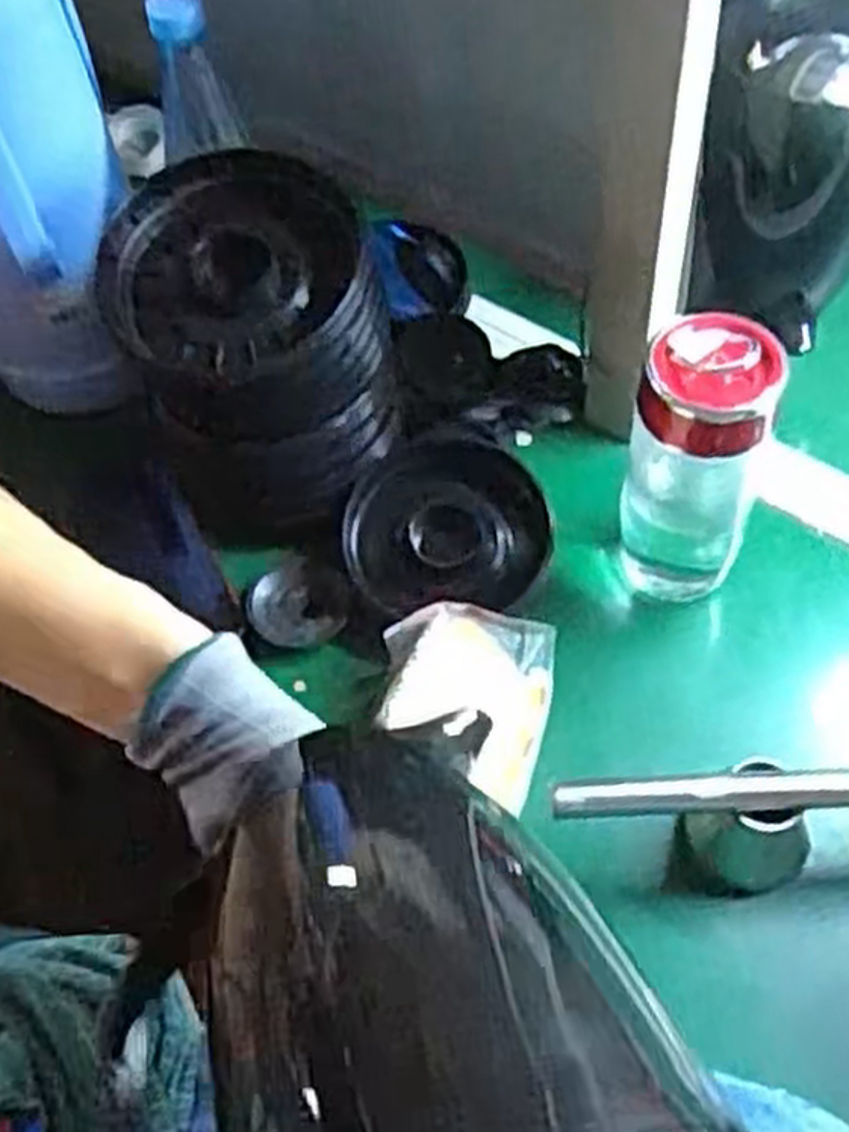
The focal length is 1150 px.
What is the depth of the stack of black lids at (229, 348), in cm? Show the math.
Edges: (251, 148), (254, 548)
Physical size ≈ 23.1 cm
Size in pixels = √((254 − 251)² + (548 − 148)²) = 400 px
Distance from the camera = focal length × physical size ÷ size in pixels = 1150 × 23.1 ÷ 400 = 66.4 cm
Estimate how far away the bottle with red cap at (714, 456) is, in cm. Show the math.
Edges: (730, 313), (653, 599)
Physical size ≈ 15.9 cm
Size in pixels = √((730 − 653)² + (599 − 313)²) = 296 px
Distance from the camera = focal length × physical size ÷ size in pixels = 1150 × 15.9 ÷ 296 = 61.8 cm
